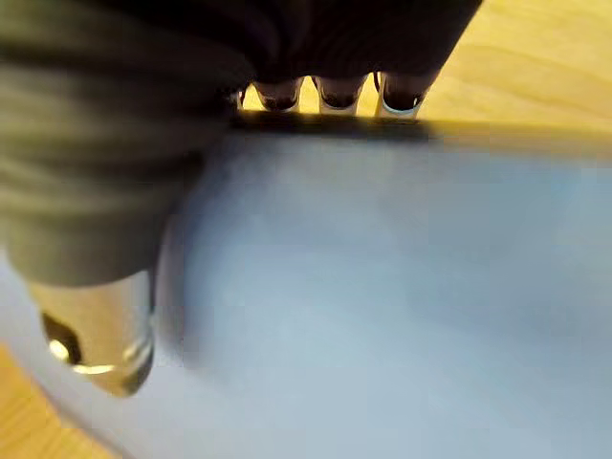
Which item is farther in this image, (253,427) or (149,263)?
(253,427)

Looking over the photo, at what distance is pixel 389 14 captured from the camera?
2.65 inches

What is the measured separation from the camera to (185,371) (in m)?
0.121

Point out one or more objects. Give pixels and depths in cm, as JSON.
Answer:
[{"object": "light blue folder", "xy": [383, 306], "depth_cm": 7.5}]

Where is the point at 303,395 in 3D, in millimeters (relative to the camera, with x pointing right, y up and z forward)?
(2, -52, 98)

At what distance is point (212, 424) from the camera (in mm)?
130

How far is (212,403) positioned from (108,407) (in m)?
0.097

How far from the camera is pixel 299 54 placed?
7.6 cm

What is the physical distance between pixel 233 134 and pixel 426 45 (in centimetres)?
6.2

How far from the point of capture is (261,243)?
0.271 feet

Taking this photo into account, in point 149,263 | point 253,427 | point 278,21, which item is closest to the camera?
point 278,21

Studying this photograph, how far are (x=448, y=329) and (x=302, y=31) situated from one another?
79mm

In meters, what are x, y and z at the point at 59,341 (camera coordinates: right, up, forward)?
(-0.070, -0.030, 0.085)

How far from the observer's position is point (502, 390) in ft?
0.245

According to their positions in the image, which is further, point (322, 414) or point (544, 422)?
point (322, 414)

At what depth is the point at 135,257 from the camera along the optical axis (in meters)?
0.074

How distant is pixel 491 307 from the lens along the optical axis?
6.6cm

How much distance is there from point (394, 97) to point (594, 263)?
0.085 m
